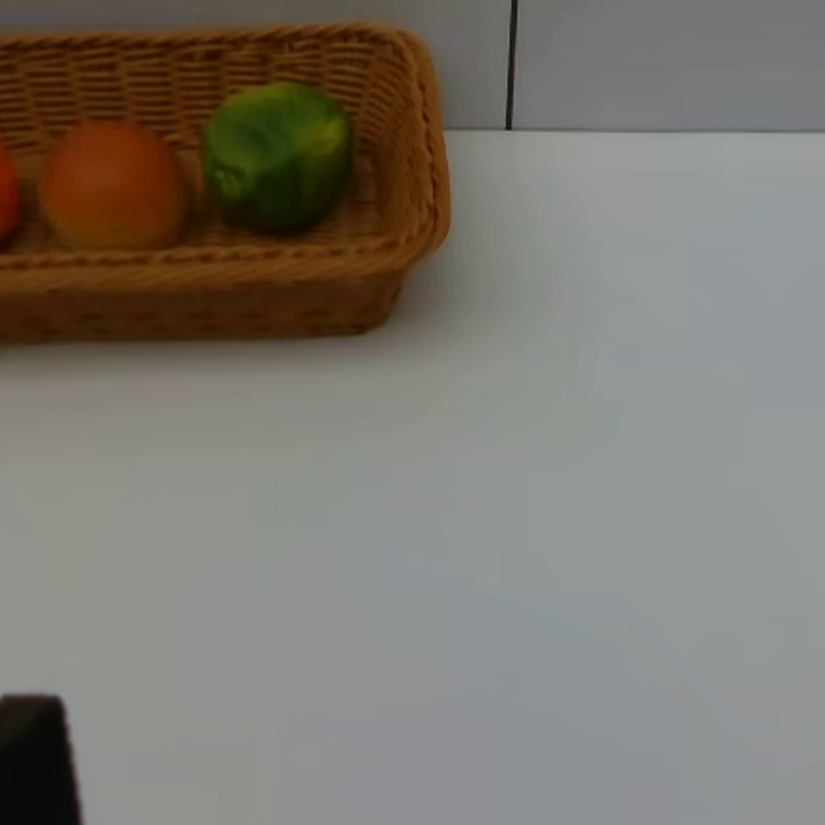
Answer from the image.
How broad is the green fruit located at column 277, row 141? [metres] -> Approximately 0.065 m.
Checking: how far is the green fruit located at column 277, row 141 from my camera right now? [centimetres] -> Approximately 51.4 cm.
